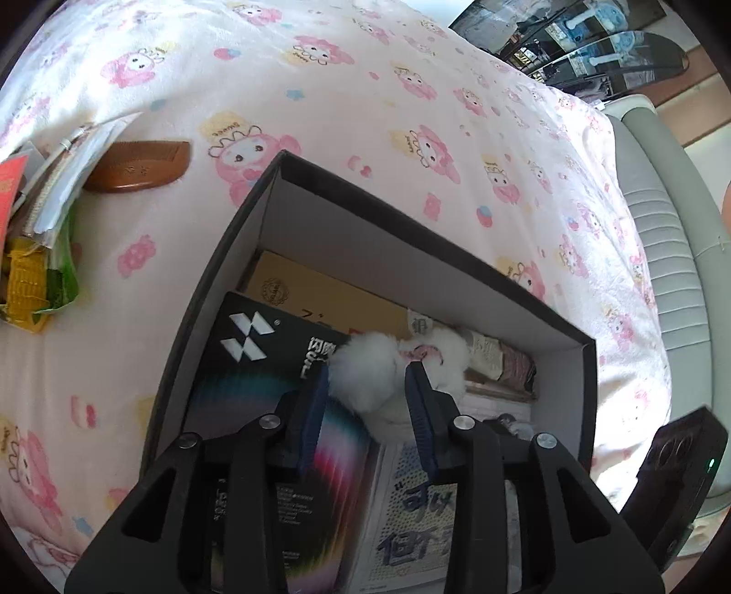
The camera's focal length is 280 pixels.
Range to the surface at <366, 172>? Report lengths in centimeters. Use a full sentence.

Along the camera's viewing axis, the surface at <366, 172> is 24.3 cm out.

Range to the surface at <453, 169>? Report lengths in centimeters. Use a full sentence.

Along the camera's viewing axis, the surface at <453, 169> is 31.2 cm out.

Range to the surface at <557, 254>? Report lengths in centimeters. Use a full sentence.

Along the camera's viewing axis, the surface at <557, 254> is 38.5 cm out.

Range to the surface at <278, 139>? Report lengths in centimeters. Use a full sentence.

Along the camera's viewing axis, the surface at <278, 139> is 20.7 cm out.

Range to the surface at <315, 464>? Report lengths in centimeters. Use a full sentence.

Along the camera's viewing axis, the surface at <315, 464> is 13.3 cm out.

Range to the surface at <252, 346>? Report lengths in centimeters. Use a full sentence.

Along the camera's viewing axis, the surface at <252, 346> is 13.9 cm out.

